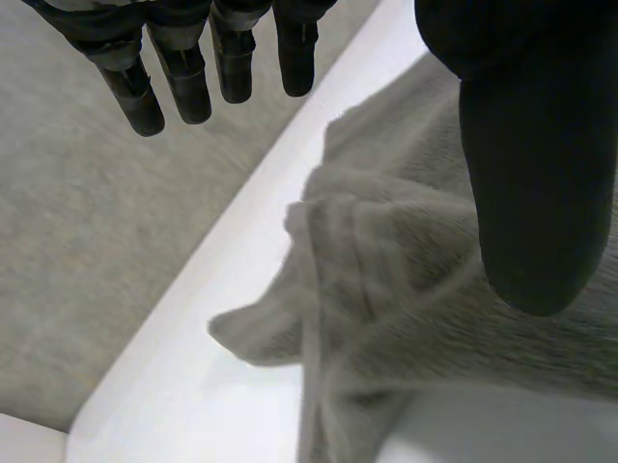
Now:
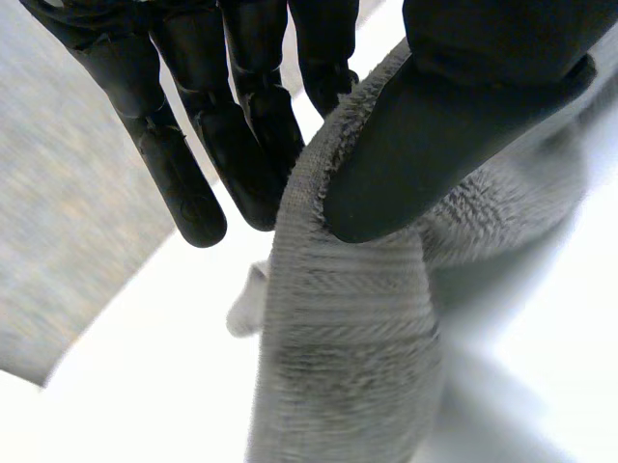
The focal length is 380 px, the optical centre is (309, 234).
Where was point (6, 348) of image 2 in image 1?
[30, 400]
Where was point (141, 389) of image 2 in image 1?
[146, 436]
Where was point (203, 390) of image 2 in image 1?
[196, 437]
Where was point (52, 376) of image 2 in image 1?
[75, 422]
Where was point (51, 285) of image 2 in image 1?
[66, 338]
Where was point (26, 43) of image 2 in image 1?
[23, 121]
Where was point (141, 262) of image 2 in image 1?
[148, 306]
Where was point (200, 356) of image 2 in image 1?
[195, 402]
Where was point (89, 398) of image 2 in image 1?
[104, 446]
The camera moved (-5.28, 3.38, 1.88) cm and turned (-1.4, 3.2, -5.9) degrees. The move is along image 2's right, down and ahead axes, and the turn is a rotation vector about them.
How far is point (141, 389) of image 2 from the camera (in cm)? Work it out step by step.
Same point in image 1: (146, 436)
Lens distortion: small
Corrected for the turn = (146, 436) rotated by (1.4, -3.2, 5.9) degrees = (102, 411)
Shift in x = 102 - 141 = -39 px
Pixels from centre = 102 - 309 = -207 px
Depth = (focal length * move right - pixels from centre * move ahead) / shift = (380 * (-5.28) - (-207) * 1.88) / (-39) = (-2006.4 - (-389.16)) / (-39) = -1617.24 / (-39) = 41.5 cm
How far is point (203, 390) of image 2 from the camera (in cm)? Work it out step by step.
Same point in image 1: (196, 437)
Lens distortion: small
Corrected for the turn = (196, 437) rotated by (1.4, -3.2, 5.9) degrees = (154, 415)
Shift in x = 154 - 203 = -49 px
Pixels from centre = 154 - 309 = -155 px
Depth = (focal length * move right - pixels from centre * move ahead) / shift = (380 * (-5.28) - (-155) * 1.88) / (-49) = (-2006.4 - (-291.4)) / (-49) = -1715 / (-49) = 35.0 cm
